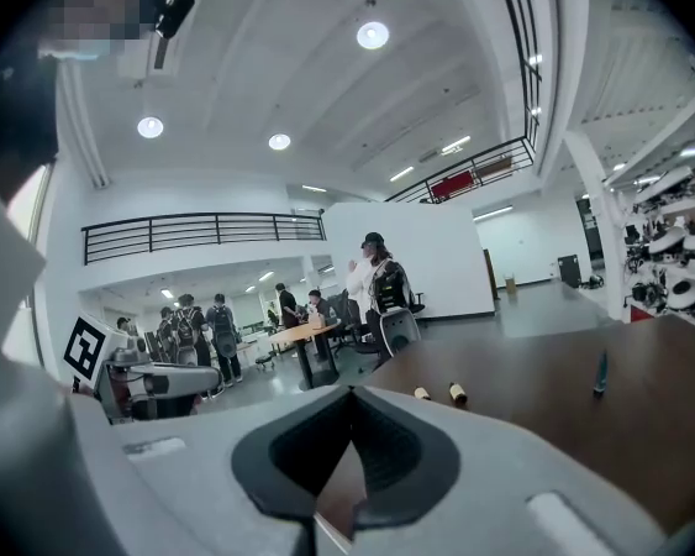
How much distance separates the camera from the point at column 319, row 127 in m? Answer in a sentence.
The camera is 4.82 m from the point at column 319, row 127.
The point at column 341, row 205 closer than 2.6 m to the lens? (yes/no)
No.
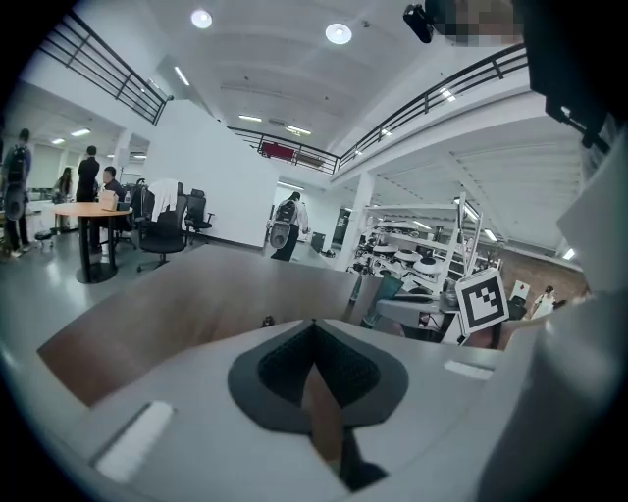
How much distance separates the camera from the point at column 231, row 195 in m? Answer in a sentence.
The camera is 3.14 m from the point at column 231, row 195.
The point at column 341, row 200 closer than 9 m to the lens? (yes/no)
Yes.
